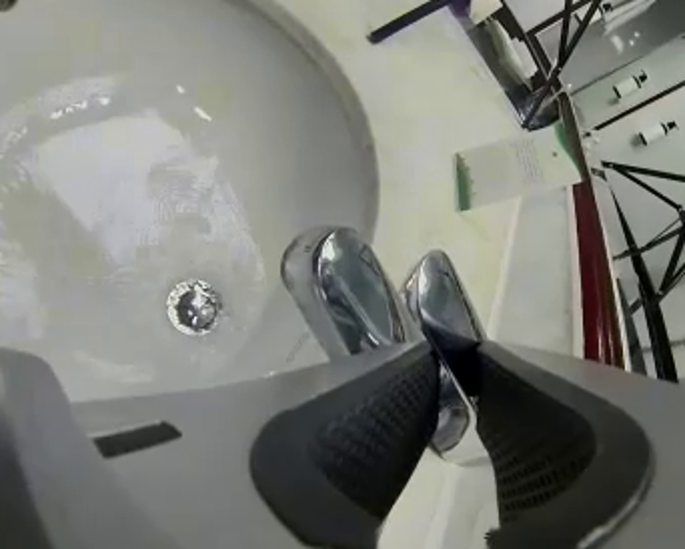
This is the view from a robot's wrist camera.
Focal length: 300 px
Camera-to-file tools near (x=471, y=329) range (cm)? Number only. No file tools in view.
Point to the spout, then give the depth in cm. (x=331, y=281), 11 cm
